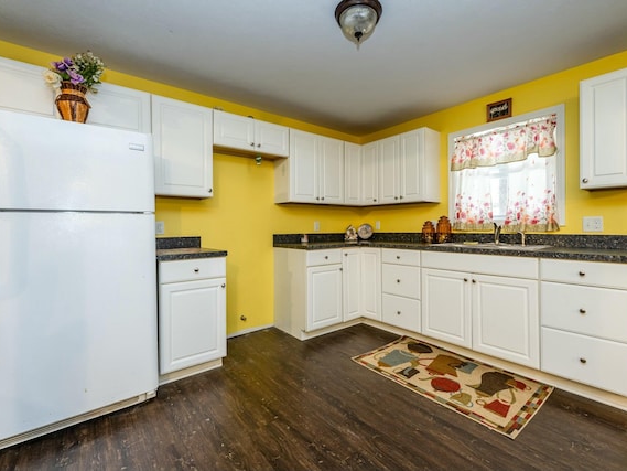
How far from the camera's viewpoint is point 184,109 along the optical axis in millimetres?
2581

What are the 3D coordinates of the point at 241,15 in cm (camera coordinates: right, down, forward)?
(-43, -132, 184)

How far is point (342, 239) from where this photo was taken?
403 centimetres

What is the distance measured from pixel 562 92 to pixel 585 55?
288 mm

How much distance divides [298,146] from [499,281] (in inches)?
90.9

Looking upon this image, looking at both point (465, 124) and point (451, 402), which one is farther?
point (465, 124)

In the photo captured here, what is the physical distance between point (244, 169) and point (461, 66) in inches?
86.3

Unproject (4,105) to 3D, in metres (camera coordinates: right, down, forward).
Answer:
(-1.88, -0.80, 1.91)

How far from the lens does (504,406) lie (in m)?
1.84

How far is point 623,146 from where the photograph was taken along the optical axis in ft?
6.47

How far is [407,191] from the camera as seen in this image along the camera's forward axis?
3364 mm

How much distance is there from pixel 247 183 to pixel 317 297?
141cm

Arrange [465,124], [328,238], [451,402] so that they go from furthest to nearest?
[328,238], [465,124], [451,402]

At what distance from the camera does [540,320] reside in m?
2.07

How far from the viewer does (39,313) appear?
167 cm

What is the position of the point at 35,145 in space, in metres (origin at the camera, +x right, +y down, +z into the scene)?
(-1.47, -0.48, 1.65)

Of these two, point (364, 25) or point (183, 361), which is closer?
point (364, 25)

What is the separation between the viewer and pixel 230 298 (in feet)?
10.4

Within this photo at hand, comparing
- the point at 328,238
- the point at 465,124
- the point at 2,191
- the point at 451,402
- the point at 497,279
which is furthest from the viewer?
the point at 328,238

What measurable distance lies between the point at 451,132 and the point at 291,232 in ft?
6.86

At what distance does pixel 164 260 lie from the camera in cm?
222

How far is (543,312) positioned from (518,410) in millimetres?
680

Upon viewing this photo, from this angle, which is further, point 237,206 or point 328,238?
point 328,238
